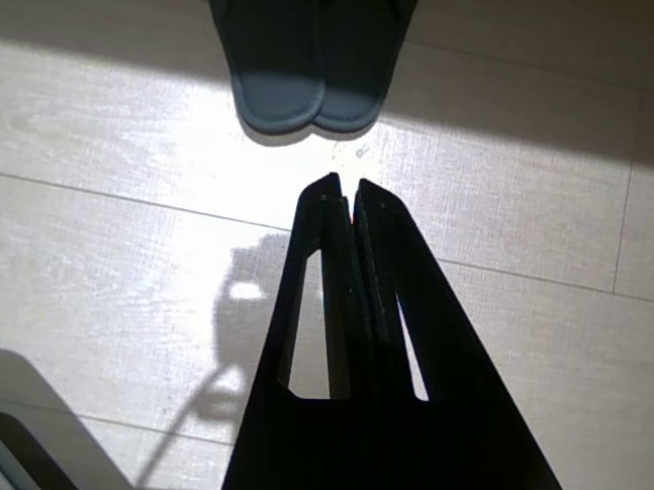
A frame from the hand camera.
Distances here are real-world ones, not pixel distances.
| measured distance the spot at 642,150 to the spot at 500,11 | 0.19 meters |
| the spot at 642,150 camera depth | 0.62 meters |
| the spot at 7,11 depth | 0.58 meters |
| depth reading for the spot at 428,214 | 0.60 meters |
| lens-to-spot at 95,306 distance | 0.57 meters |
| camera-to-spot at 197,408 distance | 0.58 meters |
